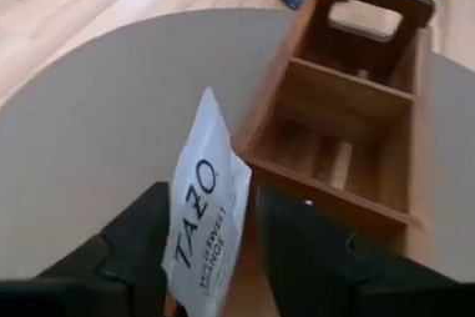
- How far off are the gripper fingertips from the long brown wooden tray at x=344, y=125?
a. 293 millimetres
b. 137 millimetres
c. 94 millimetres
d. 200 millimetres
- b
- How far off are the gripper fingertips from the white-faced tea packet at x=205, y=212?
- 7 millimetres
